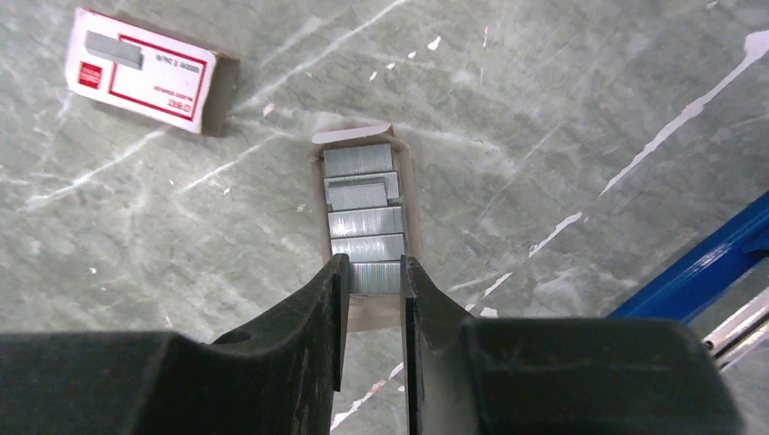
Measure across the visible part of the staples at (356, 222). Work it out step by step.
Actual span ≈ 3.4 cm
Endpoints: (329, 225), (402, 219)
Span in the image = sqrt((402 - 329)^2 + (225 - 219)^2) = 73 px
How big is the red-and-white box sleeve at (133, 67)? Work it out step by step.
Actual span ≈ 7.3 cm
Endpoints: (68, 46), (231, 99)
Span in the image = sqrt((231 - 68)^2 + (99 - 46)^2) = 171 px
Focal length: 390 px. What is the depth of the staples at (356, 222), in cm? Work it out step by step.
Depth = focal length * actual span / span in the image = 390 * 3.4 / 73 = 18.2 cm
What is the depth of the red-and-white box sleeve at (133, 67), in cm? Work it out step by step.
Depth = focal length * actual span / span in the image = 390 * 7.3 / 171 = 16.6 cm
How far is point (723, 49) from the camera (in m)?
0.164
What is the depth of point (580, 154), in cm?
17.6
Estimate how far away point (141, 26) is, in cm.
18.6
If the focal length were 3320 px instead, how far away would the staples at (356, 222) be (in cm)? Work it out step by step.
Depth = focal length * actual span / span in the image = 3320 * 3.4 / 73 = 154.6 cm
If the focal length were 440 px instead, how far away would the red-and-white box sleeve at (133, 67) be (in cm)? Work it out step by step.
Depth = focal length * actual span / span in the image = 440 * 7.3 / 171 = 18.8 cm
